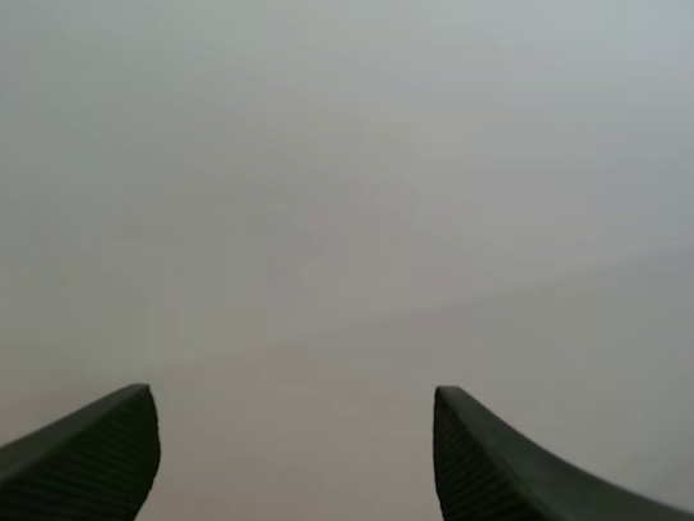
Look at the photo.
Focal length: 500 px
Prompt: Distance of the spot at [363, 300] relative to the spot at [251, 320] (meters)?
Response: 0.10 m.

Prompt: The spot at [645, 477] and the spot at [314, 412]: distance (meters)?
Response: 0.30 m.

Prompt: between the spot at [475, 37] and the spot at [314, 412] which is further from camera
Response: The spot at [314, 412].

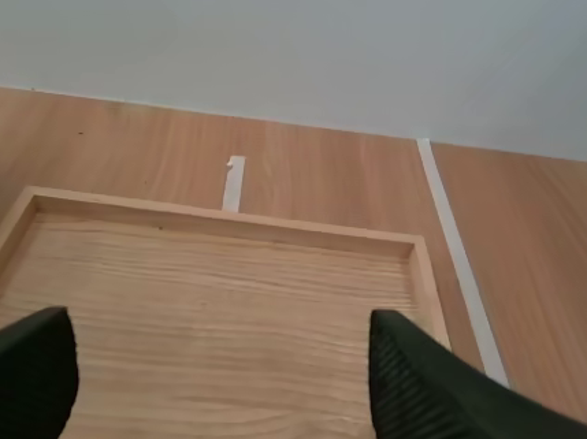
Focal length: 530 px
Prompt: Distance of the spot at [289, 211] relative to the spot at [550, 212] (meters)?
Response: 0.21 m.

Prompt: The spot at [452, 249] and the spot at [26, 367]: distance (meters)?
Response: 0.33 m.

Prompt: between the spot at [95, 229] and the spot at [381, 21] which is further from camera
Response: The spot at [381, 21].

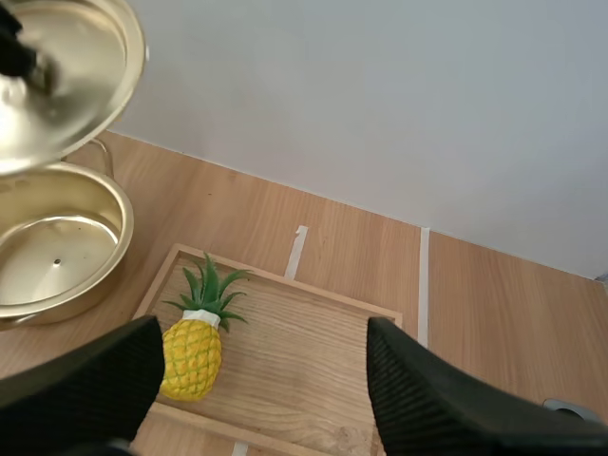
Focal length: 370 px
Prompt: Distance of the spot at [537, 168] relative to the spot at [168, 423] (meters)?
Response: 0.45 m.

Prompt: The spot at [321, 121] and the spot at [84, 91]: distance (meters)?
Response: 0.23 m.

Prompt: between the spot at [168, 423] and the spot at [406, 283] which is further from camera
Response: The spot at [406, 283].

